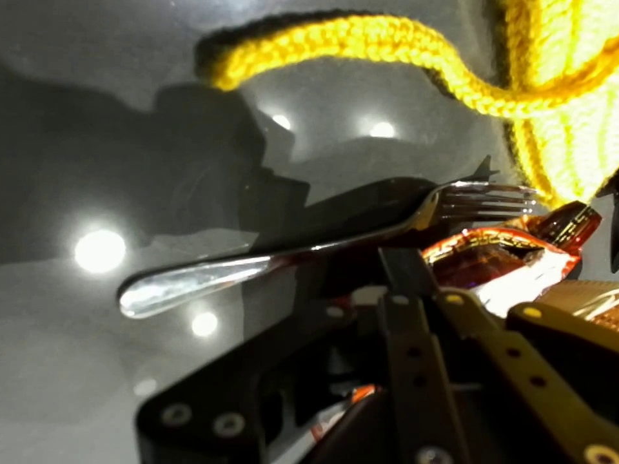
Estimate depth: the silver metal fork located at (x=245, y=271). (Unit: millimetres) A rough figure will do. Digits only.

201

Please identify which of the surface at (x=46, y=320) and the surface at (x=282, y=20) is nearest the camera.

surface at (x=282, y=20)

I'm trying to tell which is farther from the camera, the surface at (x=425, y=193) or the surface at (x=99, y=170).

surface at (x=425, y=193)

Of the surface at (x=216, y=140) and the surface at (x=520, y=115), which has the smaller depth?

surface at (x=216, y=140)

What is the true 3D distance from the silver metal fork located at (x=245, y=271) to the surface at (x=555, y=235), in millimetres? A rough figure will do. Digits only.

145

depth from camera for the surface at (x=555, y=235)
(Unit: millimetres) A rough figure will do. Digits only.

221

